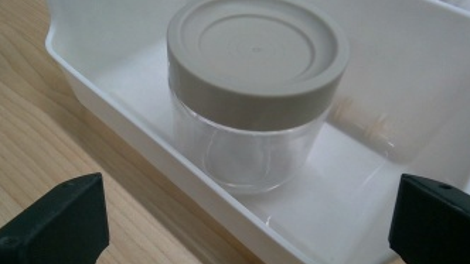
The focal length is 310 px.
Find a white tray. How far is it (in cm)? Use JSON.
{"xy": [428, 100], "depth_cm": 18.3}
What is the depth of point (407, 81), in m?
0.186
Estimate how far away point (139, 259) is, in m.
0.166
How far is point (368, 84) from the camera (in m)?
0.201
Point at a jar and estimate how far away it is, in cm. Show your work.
Pixel: (256, 50)
Endpoints: (172, 96), (331, 96)
Span in the image = 331 − 172 = 159 px
Physical span ≈ 6.8 cm
Depth = focal length × physical span ÷ span in the image = 310 × 6.8 ÷ 159 = 13.3 cm
